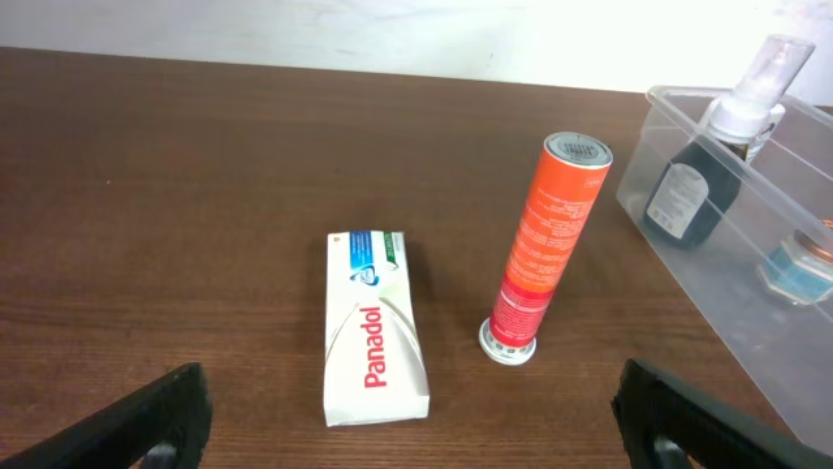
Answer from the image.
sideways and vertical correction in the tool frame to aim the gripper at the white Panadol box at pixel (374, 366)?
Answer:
Shift 2.1cm left and 7.9cm down.
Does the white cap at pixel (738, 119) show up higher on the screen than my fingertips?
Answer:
Yes.
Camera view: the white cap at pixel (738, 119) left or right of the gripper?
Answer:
The white cap at pixel (738, 119)? right.
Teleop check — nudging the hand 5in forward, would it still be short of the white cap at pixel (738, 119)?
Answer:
Yes
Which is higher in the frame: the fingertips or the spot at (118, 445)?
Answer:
The fingertips are higher in the frame.
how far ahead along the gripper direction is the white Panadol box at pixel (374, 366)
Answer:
9.0cm along the approach axis.
